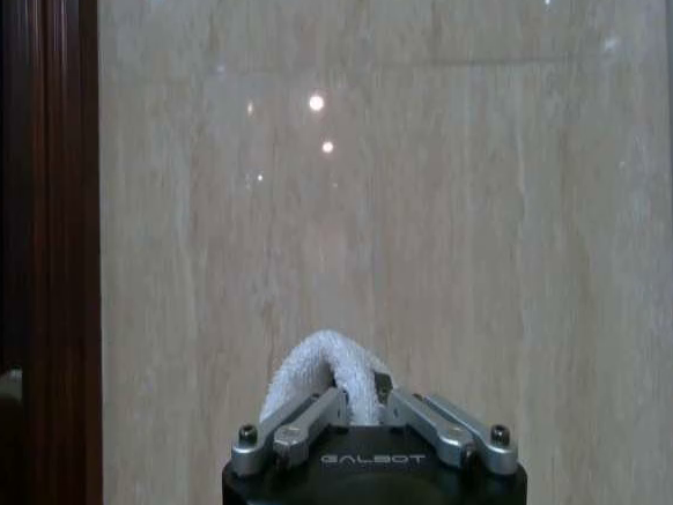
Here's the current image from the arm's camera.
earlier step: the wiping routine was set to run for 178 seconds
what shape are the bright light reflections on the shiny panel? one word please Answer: round
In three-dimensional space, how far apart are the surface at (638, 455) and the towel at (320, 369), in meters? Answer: 0.304 meters
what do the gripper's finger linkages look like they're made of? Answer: silvery metal
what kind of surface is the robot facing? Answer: it's facing a glossy beige surface with a streaky, stone-like pattern.
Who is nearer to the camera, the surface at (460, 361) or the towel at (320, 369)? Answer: the towel at (320, 369)
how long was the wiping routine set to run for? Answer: 178 seconds
